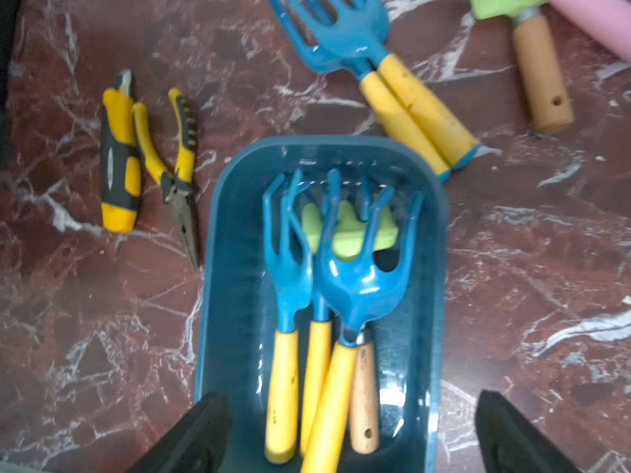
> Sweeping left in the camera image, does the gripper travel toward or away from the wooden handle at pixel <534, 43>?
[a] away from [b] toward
[a]
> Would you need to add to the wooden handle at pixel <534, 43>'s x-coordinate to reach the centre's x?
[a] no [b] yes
[a]
